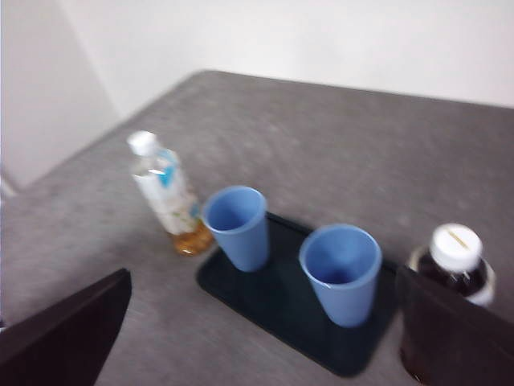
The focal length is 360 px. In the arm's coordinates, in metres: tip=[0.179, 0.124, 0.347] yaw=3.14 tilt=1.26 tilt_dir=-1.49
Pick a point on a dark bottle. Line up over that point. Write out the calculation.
Dark bottle: at (454, 252)
Where the gripper would land: below the picture
Gap right in the picture ≈ 0.109 m
Gap up in the picture ≈ 0.101 m
Picture right, in the arm's axes = (cos(yaw), sin(yaw)) = (cos(3.14), sin(3.14)) = (-1.000, 0.002)
Picture up, in the arm's axes = (-sin(yaw), cos(yaw)) = (-0.002, -1.000)
Move = gap right × picture right + gap up × picture up = 0.109 × (-1.000, 0.002) + 0.101 × (-0.002, -1.000) = (-0.109, -0.101) m
Goal = tip + move = (0.179, 0.124) + (-0.109, -0.101) = (0.070, 0.023) m
Distance to move = √((-0.109)² + (-0.101)²) = 0.149 m
Lined up before moving (within 0.02 m)? 0.149 ≥ 0.02, so no
